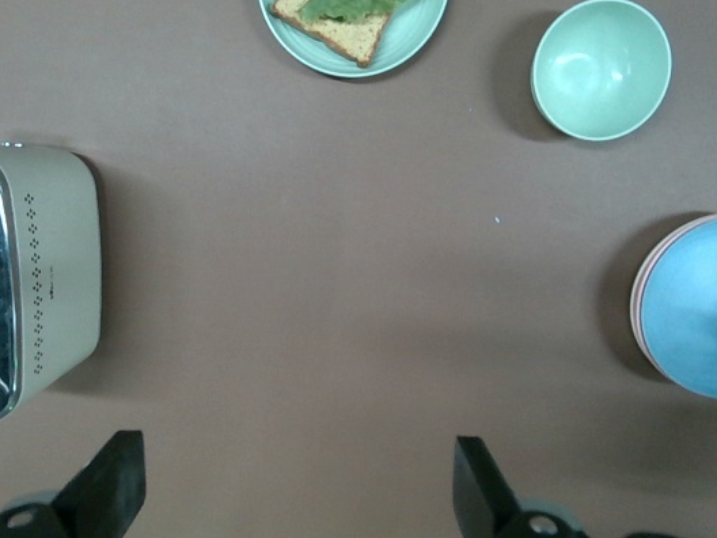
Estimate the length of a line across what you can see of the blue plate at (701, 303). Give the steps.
True size ≈ 18.7 cm
Edges: (700, 223), (700, 393)
Apparent size = 393 − 223 = 170 px
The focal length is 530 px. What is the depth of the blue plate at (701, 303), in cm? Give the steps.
Depth = focal length × true size / apparent size = 530 × 18.7 / 170 = 58.3 cm
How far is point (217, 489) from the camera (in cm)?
65.5
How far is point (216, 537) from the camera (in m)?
0.666
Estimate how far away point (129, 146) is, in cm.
58.8
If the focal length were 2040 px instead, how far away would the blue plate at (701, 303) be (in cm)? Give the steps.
Depth = focal length × true size / apparent size = 2040 × 18.7 / 170 = 224.4 cm
